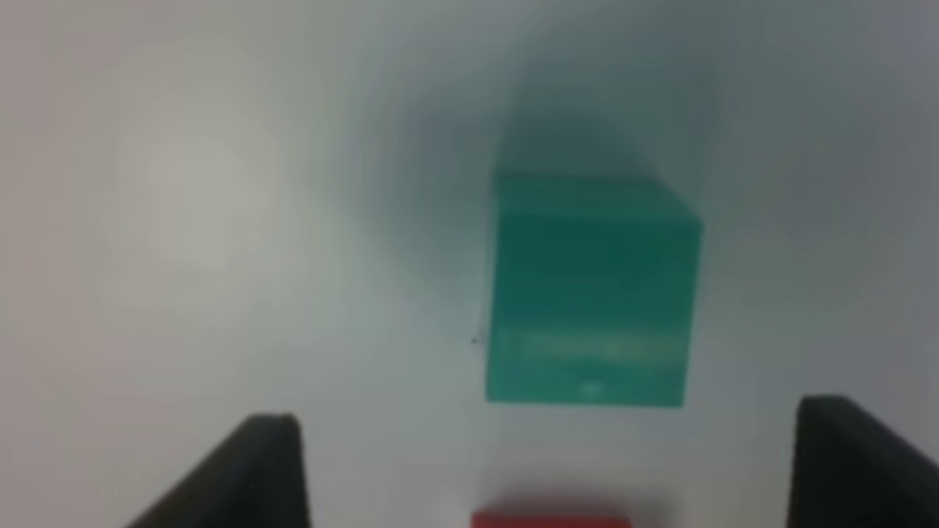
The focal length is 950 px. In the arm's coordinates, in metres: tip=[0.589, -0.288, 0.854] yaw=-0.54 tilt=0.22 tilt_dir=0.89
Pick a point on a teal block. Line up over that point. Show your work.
Teal block: pixel (596, 264)
Where the gripper would land: (511, 305)
Error right in the image ≈ 0.017 m
Error up in the image ≈ 0.009 m
Image right, in the arm's axes = (cos(yaw), sin(yaw)) = (cos(-0.54), sin(-0.54)) = (0.858, -0.514)
Image up, in the arm's axes = (-sin(yaw), cos(yaw)) = (0.514, 0.858)
Move = error right * image right + error up * image up = 0.017 * (0.858, -0.514) + 0.009 * (0.514, 0.858) = (0.019, -0.001) m
Target = tip + move = (0.589, -0.288) + (0.019, -0.001) = (0.608, -0.289) m
Distance to move = sqrt(0.019^2 + (-0.001)^2) = 0.019 m
Lined up before the move (within 0.02 m)? 0.019 < 0.02, so yes
